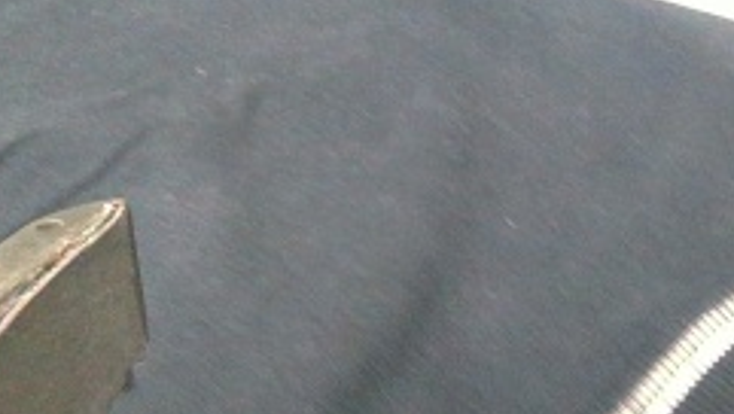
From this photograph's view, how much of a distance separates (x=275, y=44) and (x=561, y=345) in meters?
0.174

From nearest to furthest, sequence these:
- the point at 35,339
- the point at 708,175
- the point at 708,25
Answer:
the point at 35,339, the point at 708,175, the point at 708,25

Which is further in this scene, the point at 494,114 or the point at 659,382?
the point at 494,114

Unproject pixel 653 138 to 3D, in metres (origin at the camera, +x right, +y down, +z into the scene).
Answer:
(0.097, -0.023, 0.219)

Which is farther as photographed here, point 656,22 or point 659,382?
point 656,22

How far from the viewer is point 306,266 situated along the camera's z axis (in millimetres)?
189

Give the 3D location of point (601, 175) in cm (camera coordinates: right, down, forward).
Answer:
(7.6, -1.0, 20.9)

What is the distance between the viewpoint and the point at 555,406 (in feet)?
0.507

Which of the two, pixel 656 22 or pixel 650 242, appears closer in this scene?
pixel 650 242

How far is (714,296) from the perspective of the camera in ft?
0.566

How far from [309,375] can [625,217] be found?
0.104 metres

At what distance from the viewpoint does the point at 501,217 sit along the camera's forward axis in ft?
0.652

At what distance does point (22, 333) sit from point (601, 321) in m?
0.141

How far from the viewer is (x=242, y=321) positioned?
0.178 m

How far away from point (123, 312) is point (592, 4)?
0.815 feet

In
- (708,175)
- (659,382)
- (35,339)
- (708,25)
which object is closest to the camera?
(35,339)

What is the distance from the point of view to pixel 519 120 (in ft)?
0.757

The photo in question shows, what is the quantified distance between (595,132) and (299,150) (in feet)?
0.332

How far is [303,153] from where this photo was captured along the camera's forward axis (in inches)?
8.84

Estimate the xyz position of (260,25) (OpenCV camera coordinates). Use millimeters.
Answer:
(-45, -78, 288)

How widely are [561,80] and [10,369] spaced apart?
0.713ft

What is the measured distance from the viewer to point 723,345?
162 mm

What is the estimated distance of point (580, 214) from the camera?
0.198 meters
